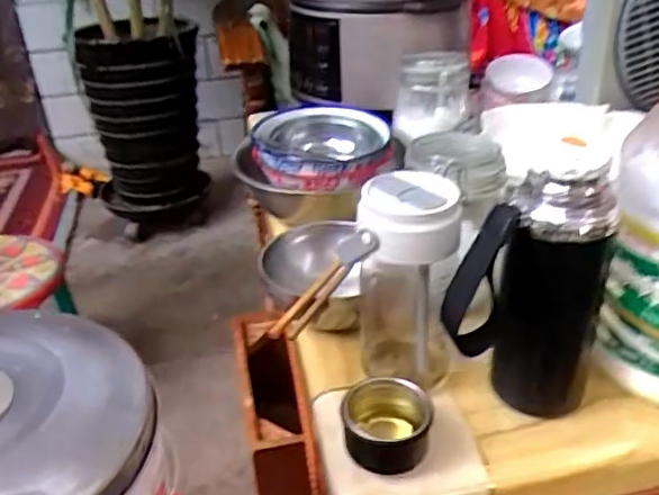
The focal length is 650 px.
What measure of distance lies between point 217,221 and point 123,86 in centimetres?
51.9

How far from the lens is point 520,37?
185.2cm

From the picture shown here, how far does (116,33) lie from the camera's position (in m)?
1.80

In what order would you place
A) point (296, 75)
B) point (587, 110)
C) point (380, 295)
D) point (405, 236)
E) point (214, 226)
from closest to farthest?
point (405, 236)
point (380, 295)
point (587, 110)
point (296, 75)
point (214, 226)

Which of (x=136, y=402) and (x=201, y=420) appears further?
(x=201, y=420)

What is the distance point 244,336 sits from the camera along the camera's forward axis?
3.654 feet

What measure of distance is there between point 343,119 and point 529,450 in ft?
1.77

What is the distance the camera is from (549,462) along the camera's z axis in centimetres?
51.6

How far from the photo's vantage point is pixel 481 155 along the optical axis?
0.60 meters

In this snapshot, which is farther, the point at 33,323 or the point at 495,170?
the point at 495,170

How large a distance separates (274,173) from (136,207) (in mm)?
1312

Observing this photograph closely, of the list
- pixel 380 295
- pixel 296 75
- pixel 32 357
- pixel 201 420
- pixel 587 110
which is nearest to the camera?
pixel 32 357

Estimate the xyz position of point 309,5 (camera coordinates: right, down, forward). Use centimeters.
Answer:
(-3.1, -38.3, 102.4)

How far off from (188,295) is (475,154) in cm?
129.5

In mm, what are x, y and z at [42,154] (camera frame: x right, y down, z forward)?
(-1112, -359, 2508)

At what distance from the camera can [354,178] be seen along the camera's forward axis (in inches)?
31.05

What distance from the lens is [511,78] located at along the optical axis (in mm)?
1130

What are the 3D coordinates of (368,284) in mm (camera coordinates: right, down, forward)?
(35, 33, 582)

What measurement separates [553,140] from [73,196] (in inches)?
69.77

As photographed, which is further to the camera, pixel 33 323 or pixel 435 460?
pixel 435 460

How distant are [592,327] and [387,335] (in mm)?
184

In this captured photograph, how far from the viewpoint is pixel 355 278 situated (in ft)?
2.19

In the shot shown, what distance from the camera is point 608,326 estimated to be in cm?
55.8
